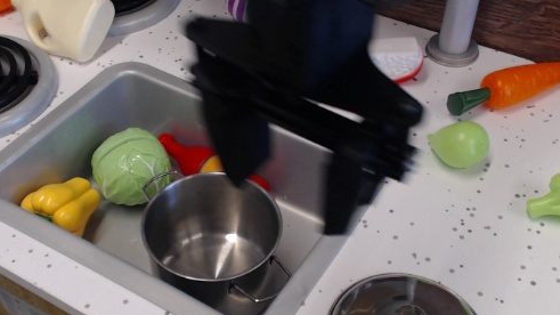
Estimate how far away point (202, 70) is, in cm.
28.4
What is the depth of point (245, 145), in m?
0.298
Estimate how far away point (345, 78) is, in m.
0.248
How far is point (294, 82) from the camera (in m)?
0.243
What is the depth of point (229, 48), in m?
0.263
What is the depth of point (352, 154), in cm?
24.3
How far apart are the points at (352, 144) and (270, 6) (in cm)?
5.6
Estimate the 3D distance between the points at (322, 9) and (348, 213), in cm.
8.1
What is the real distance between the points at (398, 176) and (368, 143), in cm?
1.7
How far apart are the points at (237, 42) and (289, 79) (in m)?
0.033
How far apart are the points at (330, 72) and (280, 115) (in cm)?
3.0
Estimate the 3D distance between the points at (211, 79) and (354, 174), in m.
0.070
